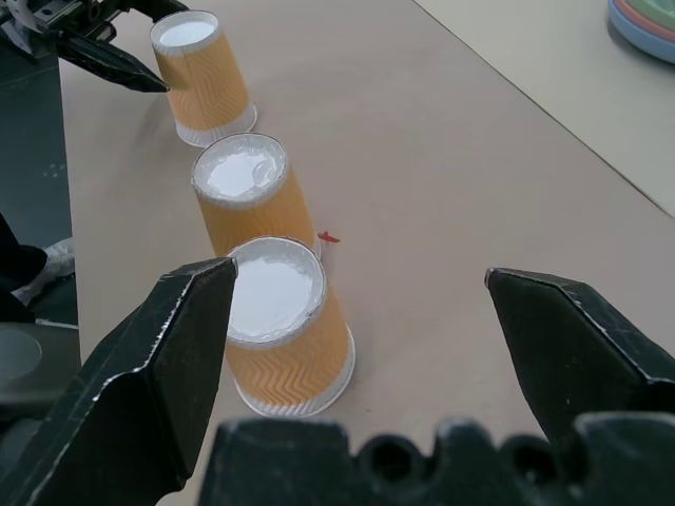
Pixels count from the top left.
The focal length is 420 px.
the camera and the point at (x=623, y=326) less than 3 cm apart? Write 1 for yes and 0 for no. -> 0
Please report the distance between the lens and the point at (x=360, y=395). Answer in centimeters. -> 23 cm from the camera.
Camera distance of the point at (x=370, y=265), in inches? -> It's roughly 11 in from the lens.
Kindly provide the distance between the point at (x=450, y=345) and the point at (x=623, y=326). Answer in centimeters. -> Straight line: 18 cm.
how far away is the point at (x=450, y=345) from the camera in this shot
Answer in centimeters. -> I'd estimate 24 cm.
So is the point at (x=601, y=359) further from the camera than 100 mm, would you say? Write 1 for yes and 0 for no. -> 0
